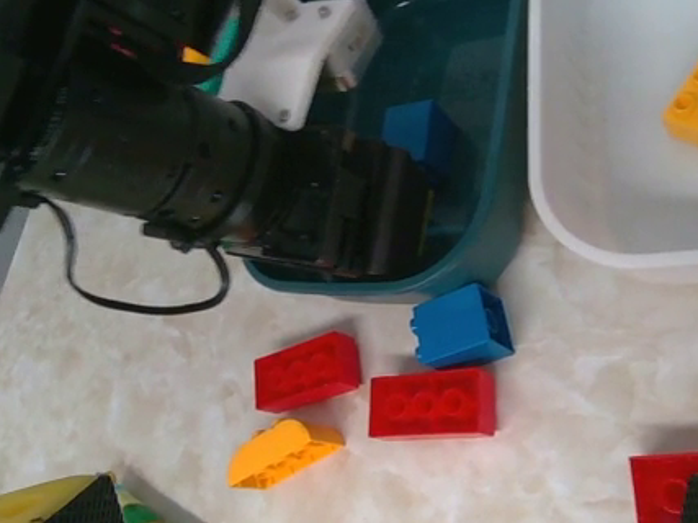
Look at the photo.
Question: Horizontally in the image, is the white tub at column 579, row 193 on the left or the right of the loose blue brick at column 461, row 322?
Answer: Right

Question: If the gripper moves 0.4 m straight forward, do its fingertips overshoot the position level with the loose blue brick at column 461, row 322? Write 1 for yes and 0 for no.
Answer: 1

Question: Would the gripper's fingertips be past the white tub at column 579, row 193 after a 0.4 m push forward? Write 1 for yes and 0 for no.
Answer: 1

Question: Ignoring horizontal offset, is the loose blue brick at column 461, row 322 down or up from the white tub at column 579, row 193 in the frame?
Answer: Down

